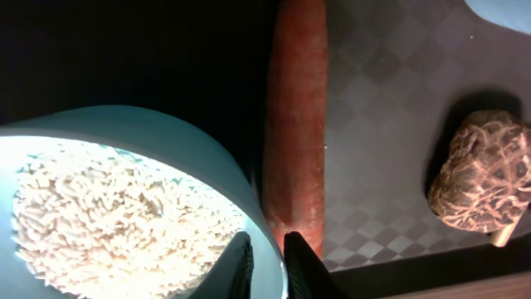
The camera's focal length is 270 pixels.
If air were blown at the light-blue bowl @ column 133, row 129 from the photo's middle outward, which way would the light-blue bowl @ column 133, row 129 be pushed, right or left?
left
Compared with panning right, does panning the camera left carry more or less chance of the light-blue bowl @ column 133, row 129 blocking the middle of the view?
more
